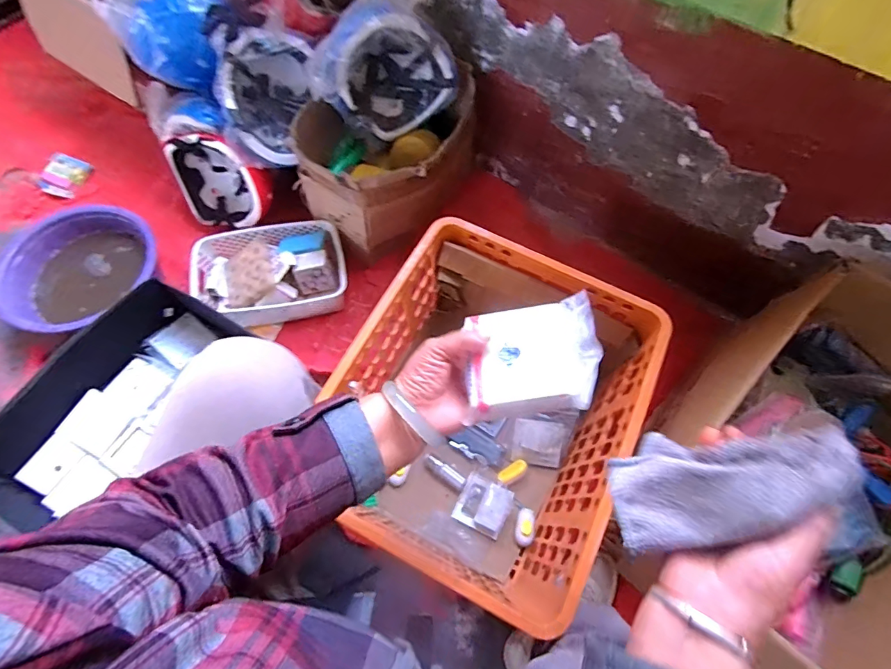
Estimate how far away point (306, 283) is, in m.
0.87
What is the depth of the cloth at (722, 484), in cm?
31.7
